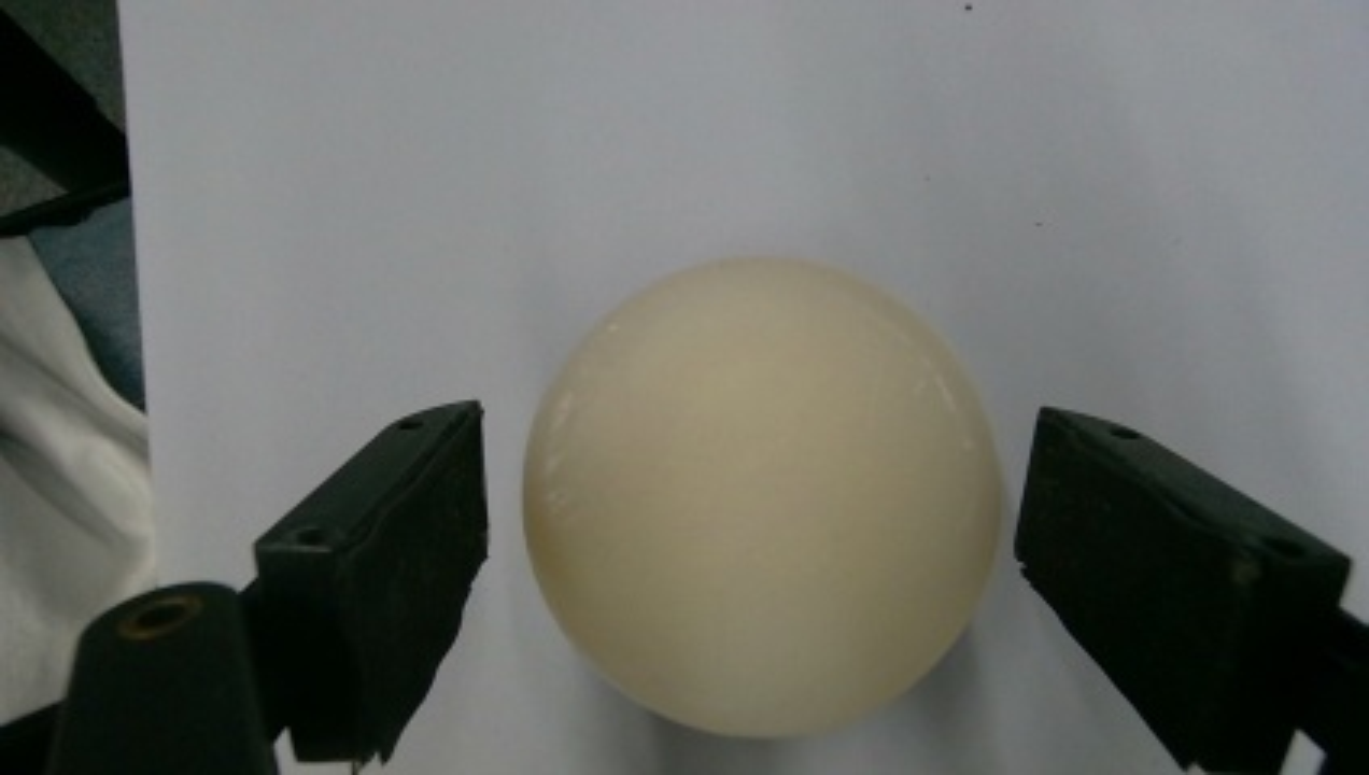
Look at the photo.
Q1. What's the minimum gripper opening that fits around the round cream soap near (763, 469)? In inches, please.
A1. Something like 2.4 inches.

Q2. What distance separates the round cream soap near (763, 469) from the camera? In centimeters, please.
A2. Around 8.7 centimeters.

